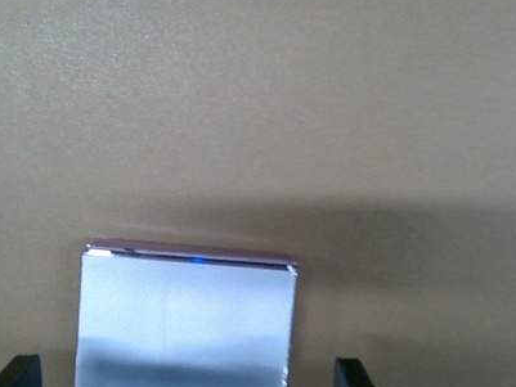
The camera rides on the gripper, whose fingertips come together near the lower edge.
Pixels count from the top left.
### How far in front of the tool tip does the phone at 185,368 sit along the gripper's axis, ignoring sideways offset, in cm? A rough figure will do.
approximately 1 centimetre

